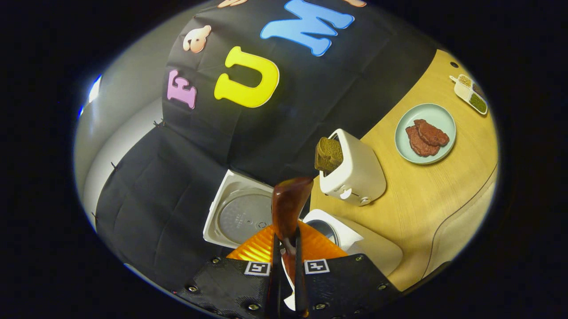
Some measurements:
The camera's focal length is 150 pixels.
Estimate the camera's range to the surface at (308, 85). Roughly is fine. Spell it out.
Five hundred thirty millimetres

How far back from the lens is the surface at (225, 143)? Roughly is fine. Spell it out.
Nine hundred forty-three millimetres

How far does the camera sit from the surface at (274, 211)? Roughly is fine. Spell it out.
Ninety-three millimetres

